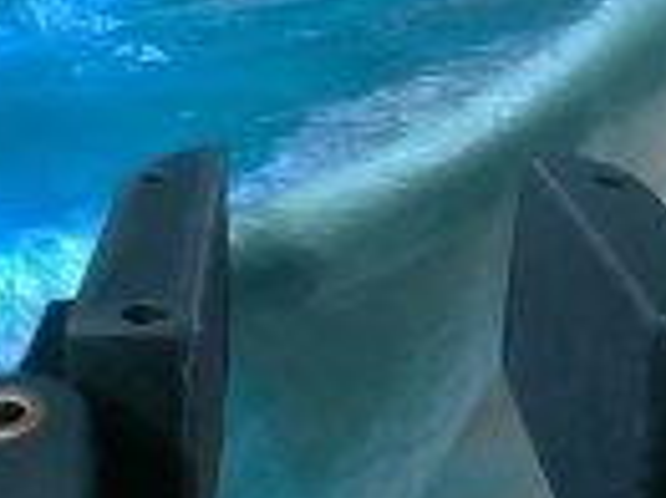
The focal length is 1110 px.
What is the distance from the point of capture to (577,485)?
0.300 ft

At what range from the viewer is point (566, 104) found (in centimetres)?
10.9

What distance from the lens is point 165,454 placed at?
74 millimetres

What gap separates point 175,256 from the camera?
81mm

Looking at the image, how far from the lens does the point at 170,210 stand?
0.290 ft

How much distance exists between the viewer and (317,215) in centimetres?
9.7

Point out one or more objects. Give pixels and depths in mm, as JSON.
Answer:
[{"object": "bin", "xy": [500, 170], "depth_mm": 104}]
